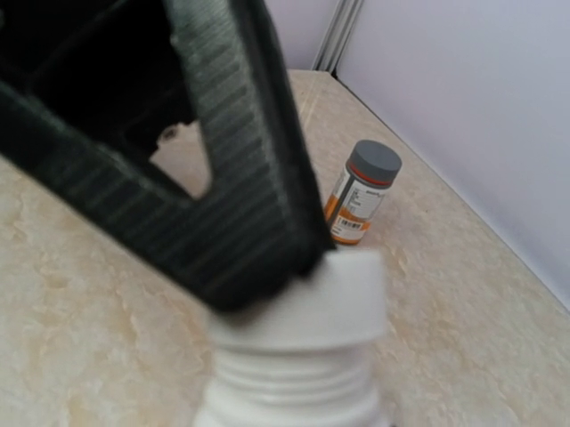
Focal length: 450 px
front-most of the surface at column 411, row 47, the surface at column 134, row 249: surface at column 134, row 249
pixel of the grey cap: column 375, row 160
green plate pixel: Not visible
